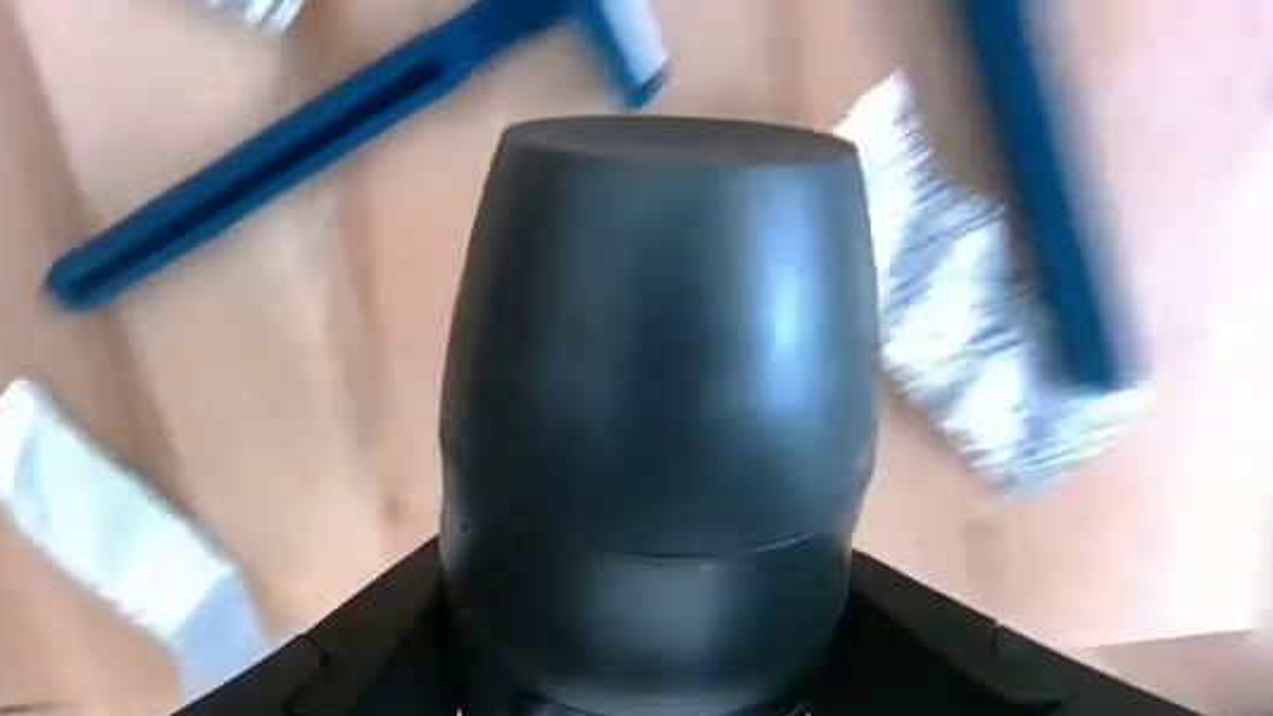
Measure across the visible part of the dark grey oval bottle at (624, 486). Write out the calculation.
Real size ≈ 4.2 cm
Endpoints: (447, 483), (863, 492)
Apparent size = sqrt((863 - 447)^2 + (492 - 483)^2) = 416 px
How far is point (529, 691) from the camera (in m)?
0.08
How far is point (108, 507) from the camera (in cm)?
16.1
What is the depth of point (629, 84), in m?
0.13
